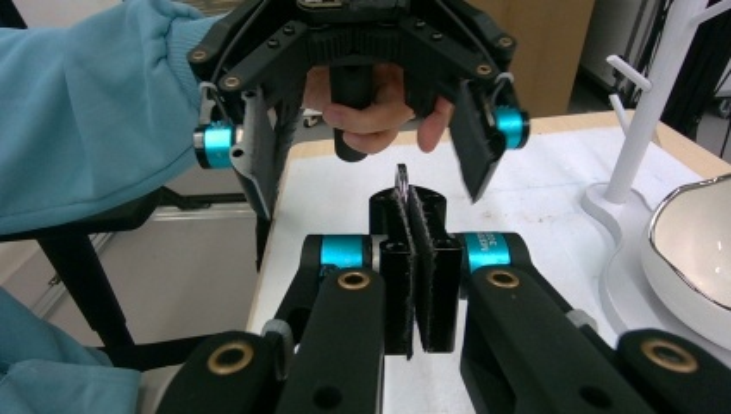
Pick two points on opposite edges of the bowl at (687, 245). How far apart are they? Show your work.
Physical size ~ 10.3 cm
Edges: (686, 185), (686, 325)
Apparent size = 325 - 185 = 140 px
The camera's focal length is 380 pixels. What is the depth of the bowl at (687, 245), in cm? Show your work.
Depth = focal length * physical size / apparent size = 380 * 10.3 / 140 = 28.0 cm
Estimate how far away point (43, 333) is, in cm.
40.6
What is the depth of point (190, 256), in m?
1.487
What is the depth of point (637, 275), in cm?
31.3
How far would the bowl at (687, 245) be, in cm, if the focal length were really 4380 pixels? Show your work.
Depth = focal length * physical size / apparent size = 4380 * 10.3 / 140 = 322.2 cm
